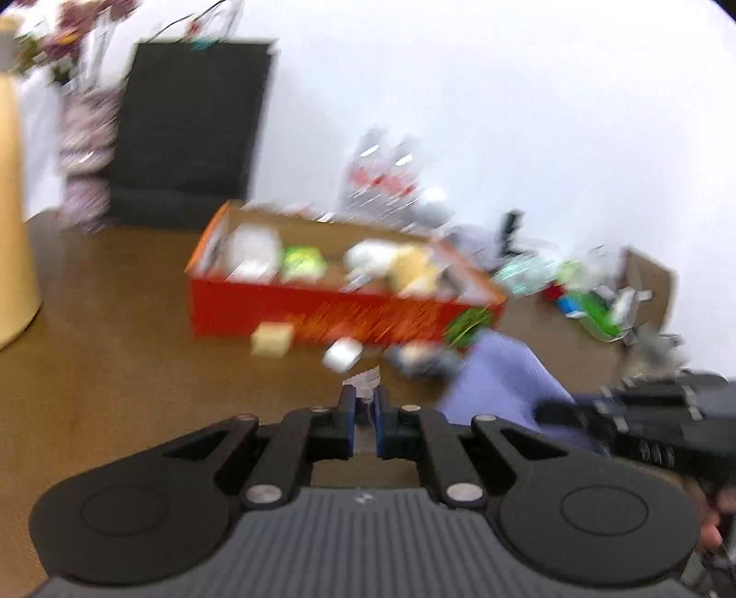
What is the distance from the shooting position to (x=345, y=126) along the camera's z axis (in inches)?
22.06

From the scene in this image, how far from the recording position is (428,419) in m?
0.095

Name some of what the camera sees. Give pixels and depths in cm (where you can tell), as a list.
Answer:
- plush toy (396, 265): 46.1 cm
- white case (343, 355): 31.3 cm
- small clear wrapper (364, 378)
- red cardboard box (322, 313): 30.4 cm
- tan block (272, 339): 29.3 cm

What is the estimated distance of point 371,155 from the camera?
0.567 m

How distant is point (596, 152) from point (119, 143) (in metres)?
1.011

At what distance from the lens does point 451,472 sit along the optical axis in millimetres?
66

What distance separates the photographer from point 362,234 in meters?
0.501

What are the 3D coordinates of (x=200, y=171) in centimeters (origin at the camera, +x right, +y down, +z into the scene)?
(-24.8, -20.7, 44.5)

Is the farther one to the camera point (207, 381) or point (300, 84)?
point (300, 84)

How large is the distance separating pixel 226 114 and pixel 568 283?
728 millimetres

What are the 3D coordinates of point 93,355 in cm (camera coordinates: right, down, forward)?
(-23.7, 4.1, 22.8)

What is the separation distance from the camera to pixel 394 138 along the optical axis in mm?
585

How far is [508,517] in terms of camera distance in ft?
0.161

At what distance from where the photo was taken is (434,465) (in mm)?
70

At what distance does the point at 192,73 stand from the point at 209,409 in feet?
1.526

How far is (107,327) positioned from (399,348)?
0.290 metres

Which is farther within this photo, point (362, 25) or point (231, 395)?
point (362, 25)
